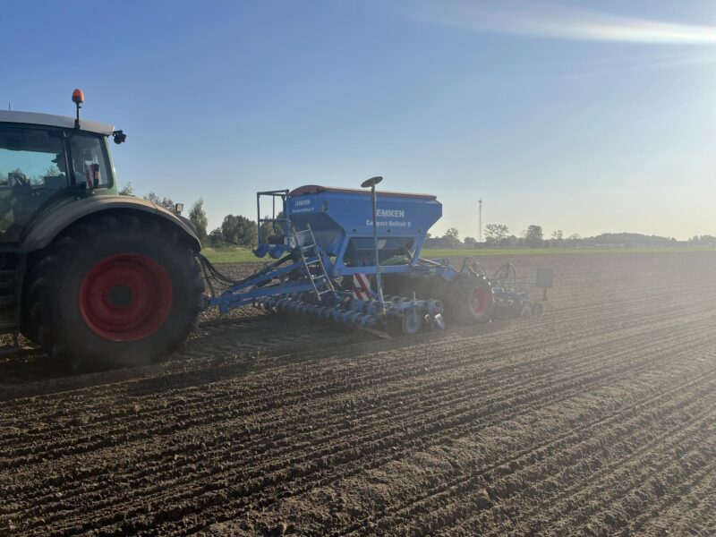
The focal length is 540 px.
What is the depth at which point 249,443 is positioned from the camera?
351cm

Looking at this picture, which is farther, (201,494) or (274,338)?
(274,338)

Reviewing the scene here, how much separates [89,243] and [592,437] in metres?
4.22

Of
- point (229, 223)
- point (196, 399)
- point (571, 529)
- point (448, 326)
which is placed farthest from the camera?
point (229, 223)

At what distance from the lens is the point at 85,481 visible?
9.67ft

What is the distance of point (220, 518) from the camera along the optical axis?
2652mm

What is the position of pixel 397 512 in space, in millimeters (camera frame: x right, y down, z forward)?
(204, 1248, 2770)

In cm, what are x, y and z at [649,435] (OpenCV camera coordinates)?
(208, 119, 387)

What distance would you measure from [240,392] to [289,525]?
6.62ft

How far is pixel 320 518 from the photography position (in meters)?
2.68

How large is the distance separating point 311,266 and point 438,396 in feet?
11.9

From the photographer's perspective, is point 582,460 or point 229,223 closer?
point 582,460

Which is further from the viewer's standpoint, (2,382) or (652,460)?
(2,382)

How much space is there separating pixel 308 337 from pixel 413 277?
8.38ft

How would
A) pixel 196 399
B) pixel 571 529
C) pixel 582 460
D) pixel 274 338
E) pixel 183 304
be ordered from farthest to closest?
1. pixel 274 338
2. pixel 183 304
3. pixel 196 399
4. pixel 582 460
5. pixel 571 529

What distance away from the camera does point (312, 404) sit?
4.30 meters

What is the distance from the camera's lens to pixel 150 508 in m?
2.70

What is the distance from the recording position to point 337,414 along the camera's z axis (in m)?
4.07

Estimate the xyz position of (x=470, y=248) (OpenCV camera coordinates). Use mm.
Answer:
(11664, -2091, 56188)

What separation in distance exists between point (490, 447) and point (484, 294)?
215 inches

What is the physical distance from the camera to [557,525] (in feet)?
8.96

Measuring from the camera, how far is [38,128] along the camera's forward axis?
476cm

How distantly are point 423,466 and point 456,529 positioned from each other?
60 centimetres
